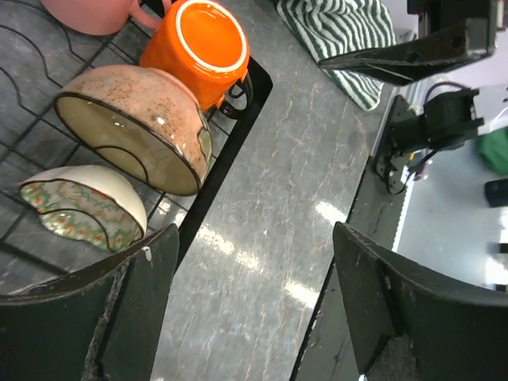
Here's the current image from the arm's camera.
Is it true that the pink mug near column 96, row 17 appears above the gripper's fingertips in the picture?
Yes.
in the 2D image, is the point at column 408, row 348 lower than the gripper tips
Yes.
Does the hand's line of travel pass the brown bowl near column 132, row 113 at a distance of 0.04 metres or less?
No.
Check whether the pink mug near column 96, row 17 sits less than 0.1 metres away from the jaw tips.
No.
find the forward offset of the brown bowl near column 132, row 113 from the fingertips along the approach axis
Approx. 0.085 metres.
